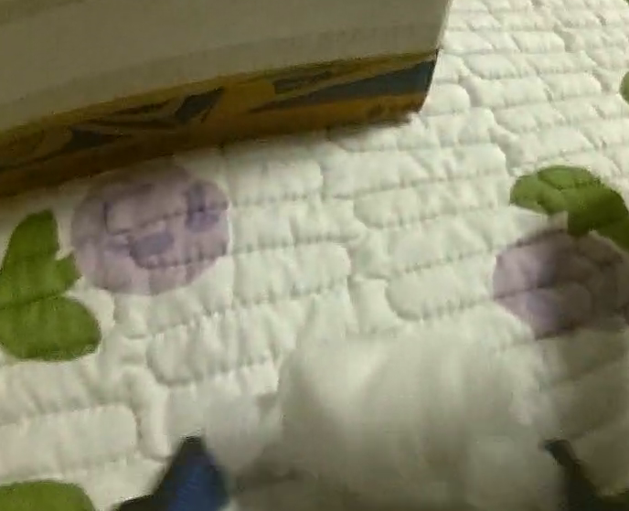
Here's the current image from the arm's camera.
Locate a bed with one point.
x=377, y=256
